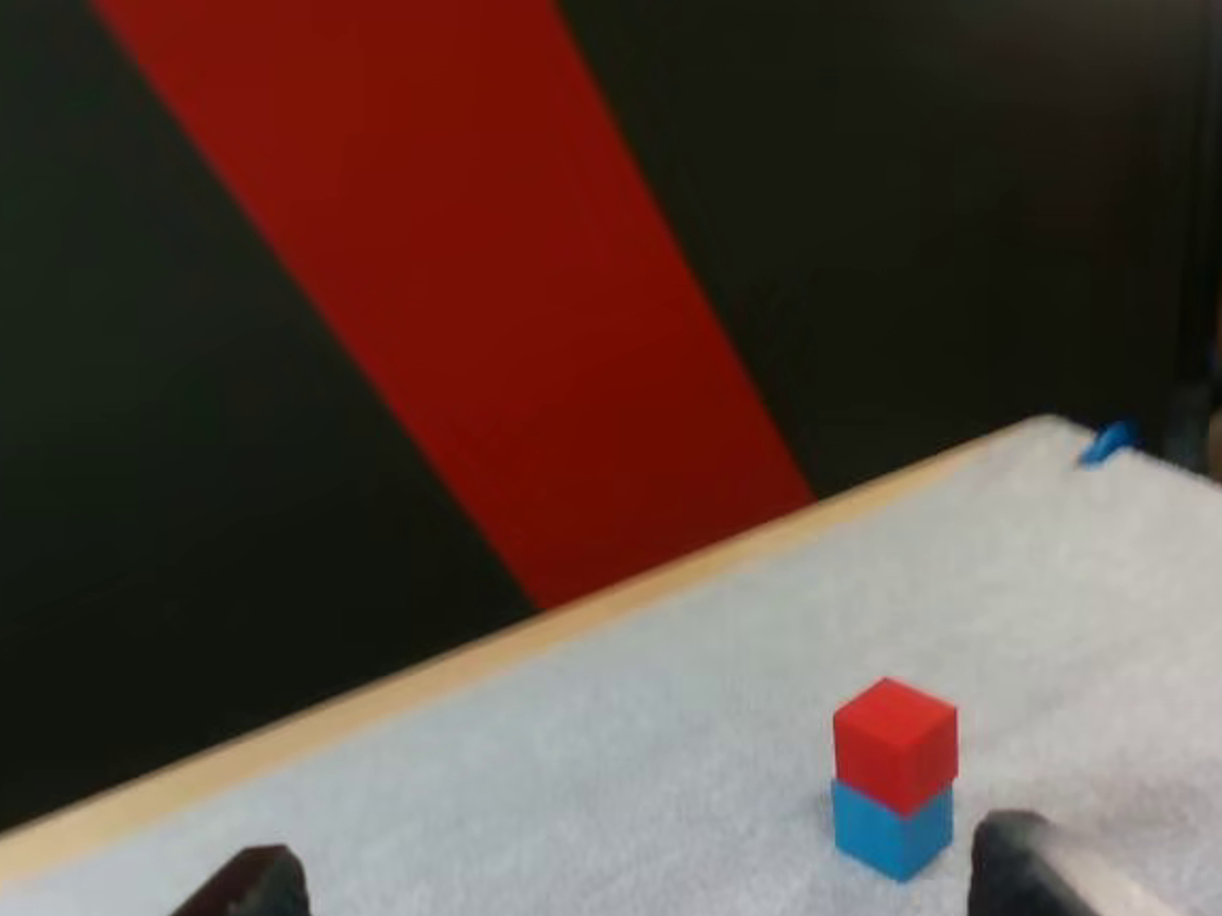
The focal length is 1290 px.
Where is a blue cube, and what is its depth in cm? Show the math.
Location: (893, 827)
Edge pixels: (835, 828), (951, 837)
Apparent size = sqrt((951 - 835)**2 + (837 - 828)**2) = 116 px
Actual size ~ 5.1 cm
Distance = focal length * actual size / apparent size = 1290 * 5.1 / 116 = 56.7 cm
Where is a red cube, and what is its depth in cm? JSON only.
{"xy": [897, 742], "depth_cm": 53.0}
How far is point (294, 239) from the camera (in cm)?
93.8
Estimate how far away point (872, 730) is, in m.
0.54
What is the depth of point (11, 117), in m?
0.82
